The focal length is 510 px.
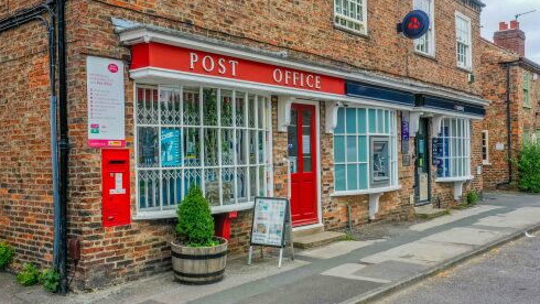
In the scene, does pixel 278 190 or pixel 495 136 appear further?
pixel 495 136

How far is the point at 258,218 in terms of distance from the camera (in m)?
8.12

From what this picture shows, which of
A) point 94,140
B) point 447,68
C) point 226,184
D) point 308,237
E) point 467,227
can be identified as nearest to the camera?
point 94,140

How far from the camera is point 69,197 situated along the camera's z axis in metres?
6.52

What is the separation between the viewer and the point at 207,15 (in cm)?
806

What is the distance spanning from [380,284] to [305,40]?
5.20 meters

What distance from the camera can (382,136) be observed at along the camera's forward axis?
40.3ft

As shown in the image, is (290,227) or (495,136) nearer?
(290,227)

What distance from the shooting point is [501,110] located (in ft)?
74.7

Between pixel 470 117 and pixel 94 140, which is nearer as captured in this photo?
pixel 94 140

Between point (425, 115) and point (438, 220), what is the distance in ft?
9.85

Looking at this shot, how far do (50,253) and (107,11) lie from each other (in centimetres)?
332

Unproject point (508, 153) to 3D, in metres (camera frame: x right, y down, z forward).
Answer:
(10.25, 0.08, 22.39)

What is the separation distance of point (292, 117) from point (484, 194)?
43.4ft

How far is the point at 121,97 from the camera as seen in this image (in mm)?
6808

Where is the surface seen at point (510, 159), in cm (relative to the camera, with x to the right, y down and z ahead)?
(1029, 31, 2226)

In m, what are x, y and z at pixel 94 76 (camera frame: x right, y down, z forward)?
(-2.25, -0.97, 6.52)

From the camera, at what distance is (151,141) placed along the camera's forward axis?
7250 mm

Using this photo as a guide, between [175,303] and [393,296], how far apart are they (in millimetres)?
2810

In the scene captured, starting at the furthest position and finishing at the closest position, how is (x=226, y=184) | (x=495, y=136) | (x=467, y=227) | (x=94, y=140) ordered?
(x=495, y=136) → (x=467, y=227) → (x=226, y=184) → (x=94, y=140)

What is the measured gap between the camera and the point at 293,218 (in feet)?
32.7

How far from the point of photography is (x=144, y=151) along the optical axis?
7174 millimetres

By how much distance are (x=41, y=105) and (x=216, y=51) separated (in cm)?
253
